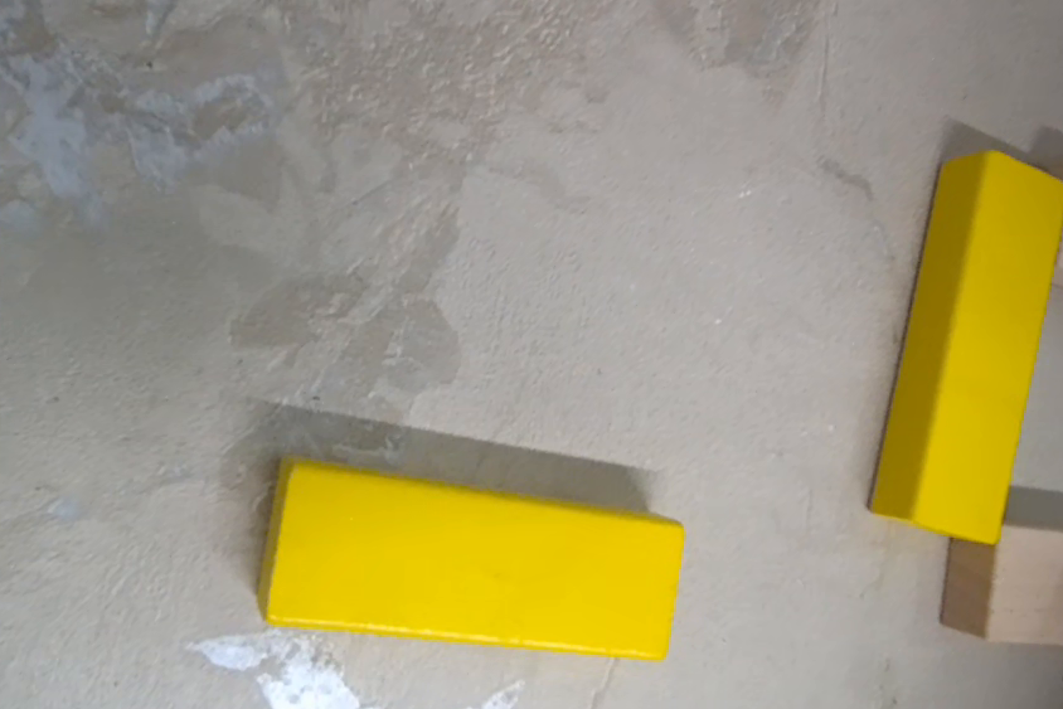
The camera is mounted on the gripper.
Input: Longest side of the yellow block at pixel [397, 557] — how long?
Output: It's about 9.0cm long.
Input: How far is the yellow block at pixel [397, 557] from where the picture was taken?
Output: Somewhere near 17.1cm.
